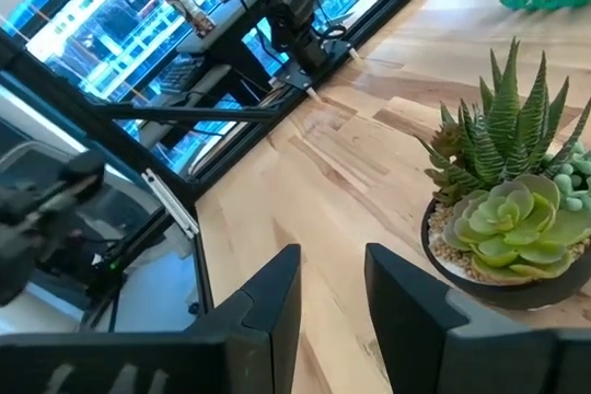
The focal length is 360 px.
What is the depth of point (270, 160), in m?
0.607
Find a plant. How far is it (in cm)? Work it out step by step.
Position in the image: (509, 226)
Edges: (473, 192), (565, 269)
Apparent size = √((565 − 473)² + (269 − 192)²) = 120 px
Actual size ≈ 6.4 cm
Distance = focal length × actual size ÷ apparent size = 360 × 6.4 ÷ 120 = 19.2 cm
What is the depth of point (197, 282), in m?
0.502
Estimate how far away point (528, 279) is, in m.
0.180
